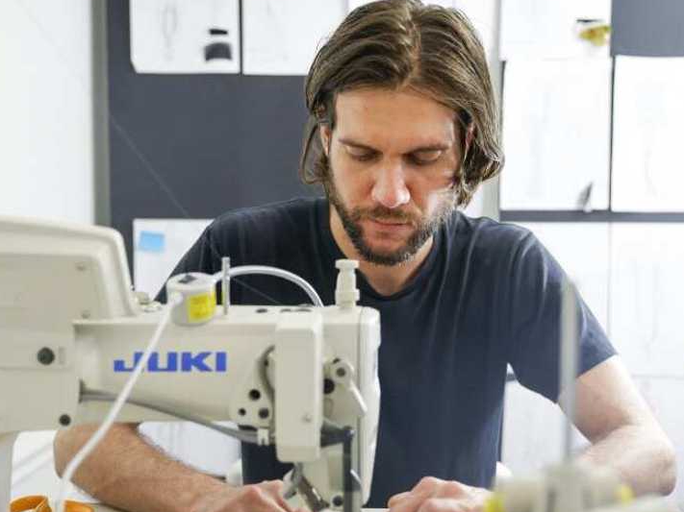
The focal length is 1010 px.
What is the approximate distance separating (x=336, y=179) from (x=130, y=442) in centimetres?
56

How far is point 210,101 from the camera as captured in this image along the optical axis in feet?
9.50

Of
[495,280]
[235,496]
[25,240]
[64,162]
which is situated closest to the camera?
[25,240]

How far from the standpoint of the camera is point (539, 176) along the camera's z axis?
2.79m

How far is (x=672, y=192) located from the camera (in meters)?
2.76

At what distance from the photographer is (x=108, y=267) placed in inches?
45.6

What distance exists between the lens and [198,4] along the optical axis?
2.86 m

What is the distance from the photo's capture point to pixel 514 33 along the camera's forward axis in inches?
110

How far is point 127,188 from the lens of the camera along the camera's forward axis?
293cm

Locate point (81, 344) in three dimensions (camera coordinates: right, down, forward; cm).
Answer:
(-30, 10, 116)

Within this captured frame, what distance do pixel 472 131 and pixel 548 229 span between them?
3.60 feet

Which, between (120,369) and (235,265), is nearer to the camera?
(120,369)

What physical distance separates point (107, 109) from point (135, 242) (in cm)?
38

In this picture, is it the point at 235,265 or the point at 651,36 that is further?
the point at 651,36

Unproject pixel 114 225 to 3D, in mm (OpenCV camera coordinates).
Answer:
(-654, -87, 2945)

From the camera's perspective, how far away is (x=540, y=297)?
1832 mm

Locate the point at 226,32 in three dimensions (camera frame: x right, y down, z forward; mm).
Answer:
(-320, -623, 2861)

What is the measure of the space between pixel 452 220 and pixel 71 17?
4.43ft

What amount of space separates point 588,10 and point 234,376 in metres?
1.95

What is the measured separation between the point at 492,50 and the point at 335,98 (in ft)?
3.79

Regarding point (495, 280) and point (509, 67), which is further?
point (509, 67)

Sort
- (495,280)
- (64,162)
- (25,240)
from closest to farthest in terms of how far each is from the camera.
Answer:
(25,240) → (495,280) → (64,162)

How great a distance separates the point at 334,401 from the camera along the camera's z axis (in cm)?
118
